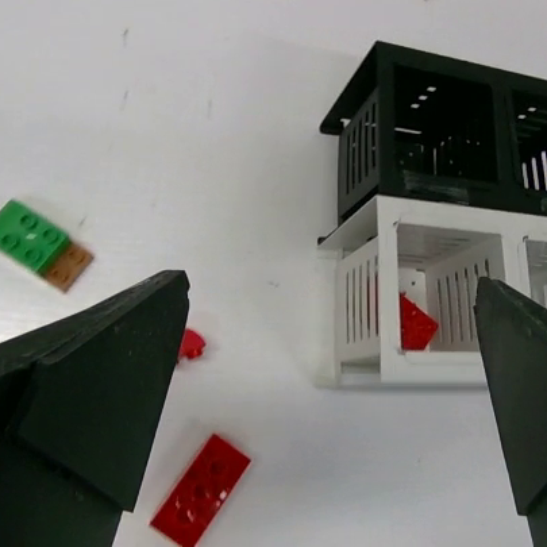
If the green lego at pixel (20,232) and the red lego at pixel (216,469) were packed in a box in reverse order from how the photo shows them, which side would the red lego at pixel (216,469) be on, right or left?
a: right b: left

b: left

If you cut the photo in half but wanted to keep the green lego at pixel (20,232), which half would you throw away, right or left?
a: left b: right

b: right

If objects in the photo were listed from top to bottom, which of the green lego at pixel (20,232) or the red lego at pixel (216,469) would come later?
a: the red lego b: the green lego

a: the red lego

